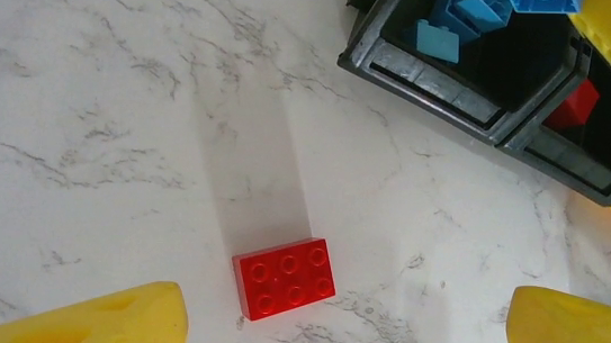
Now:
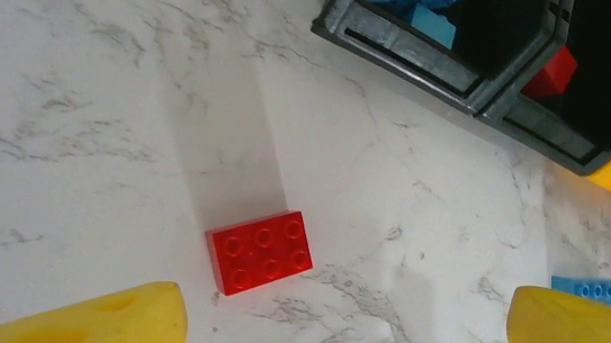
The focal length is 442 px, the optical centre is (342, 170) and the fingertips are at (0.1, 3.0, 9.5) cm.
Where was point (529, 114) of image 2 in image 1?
[551, 145]
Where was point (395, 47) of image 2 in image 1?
[418, 81]
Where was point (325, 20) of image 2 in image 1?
[351, 55]
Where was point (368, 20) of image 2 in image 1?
[393, 55]
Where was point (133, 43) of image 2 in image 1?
[169, 76]
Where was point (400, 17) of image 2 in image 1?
[423, 52]
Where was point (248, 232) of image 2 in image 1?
[273, 258]
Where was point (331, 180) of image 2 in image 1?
[354, 208]
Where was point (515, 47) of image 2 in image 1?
[537, 81]
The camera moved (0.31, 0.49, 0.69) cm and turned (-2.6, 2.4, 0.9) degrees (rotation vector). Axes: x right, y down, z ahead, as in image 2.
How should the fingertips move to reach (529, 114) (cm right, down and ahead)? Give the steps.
Same point in image 1: (551, 145)
Lens distortion: small
Without the rotation = (551, 145) rotated by (2.6, -2.4, -0.9) degrees = (529, 122)
Parallax in y = 122 - 114 = 8 px, too small to triangulate
Depth by eye ≈ 29.0 cm
Right of the camera = (x - centre x) × depth / focal length = (529 - 342) × 29.0 / 442 = 12.3 cm
Down from the camera = (y - centre y) × depth / focal length = (114 - 170) × 29.0 / 442 = -3.7 cm
Offset = (right, down, depth) - fingertips = (12.3, -3.7, 29.0) - (0.1, 3.0, 9.5) = (12.2, -6.7, 19.5) cm
If I closed now, would that point be between the fingertips? no
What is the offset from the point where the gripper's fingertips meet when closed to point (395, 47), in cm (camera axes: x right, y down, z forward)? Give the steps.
Same point in image 1: (418, 81)
Lens distortion: small, but the point shifts too little to triangulate reliably
Depth by eye ≈ 25.0 cm
Right of the camera = (x - centre x) × depth / focal length = (395 - 342) × 25.0 / 442 = 3.0 cm
Down from the camera = (y - centre y) × depth / focal length = (47 - 170) × 25.0 / 442 = -7.0 cm
Offset = (right, down, depth) - fingertips = (3.0, -7.0, 25.0) - (0.1, 3.0, 9.5) = (2.9, -10.0, 15.5) cm
If I closed now, would that point be between the fingertips? no
